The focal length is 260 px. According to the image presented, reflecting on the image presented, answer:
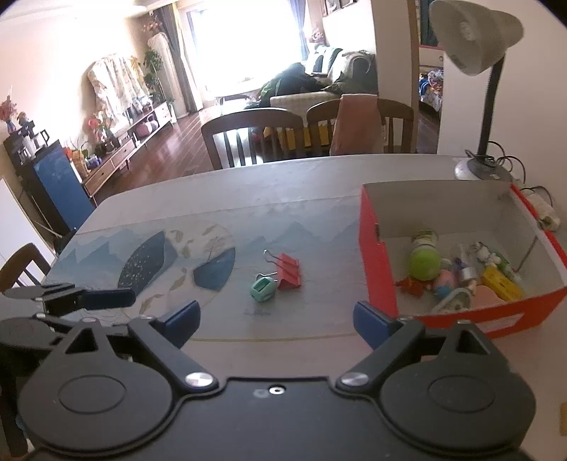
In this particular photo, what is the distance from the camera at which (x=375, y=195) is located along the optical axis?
1.138ft

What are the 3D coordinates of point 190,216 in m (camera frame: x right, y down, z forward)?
(-0.184, -0.054, 0.541)

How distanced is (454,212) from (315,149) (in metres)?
0.75

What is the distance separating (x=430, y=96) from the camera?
256.5 cm

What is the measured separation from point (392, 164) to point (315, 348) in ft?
1.54

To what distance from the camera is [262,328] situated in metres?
0.33

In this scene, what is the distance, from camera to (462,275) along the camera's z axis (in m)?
0.28

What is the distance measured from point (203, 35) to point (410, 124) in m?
4.44

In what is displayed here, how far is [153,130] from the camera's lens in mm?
3409

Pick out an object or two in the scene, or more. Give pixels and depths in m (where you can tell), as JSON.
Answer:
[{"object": "open red cardboard box", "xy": [378, 262]}, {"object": "yellow block", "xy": [501, 283], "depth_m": 0.259}, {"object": "grey desk lamp", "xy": [475, 43]}, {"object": "blue-and-grey printed table mat", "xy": [170, 262], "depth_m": 0.449}, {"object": "red metal binder clip", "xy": [290, 273], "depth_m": 0.365}, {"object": "green ball-topped bottle", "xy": [425, 261], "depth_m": 0.294}]

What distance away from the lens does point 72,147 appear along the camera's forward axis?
2.15 meters

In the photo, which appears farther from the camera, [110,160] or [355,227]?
[110,160]

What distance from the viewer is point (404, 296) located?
315 mm

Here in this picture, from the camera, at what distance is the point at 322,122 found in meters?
0.99

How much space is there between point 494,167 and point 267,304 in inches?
23.39

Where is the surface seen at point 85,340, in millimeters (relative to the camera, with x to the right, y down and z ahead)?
(-64, 33, 67)

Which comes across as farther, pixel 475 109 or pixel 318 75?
pixel 318 75

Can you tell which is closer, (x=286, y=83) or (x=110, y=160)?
(x=286, y=83)
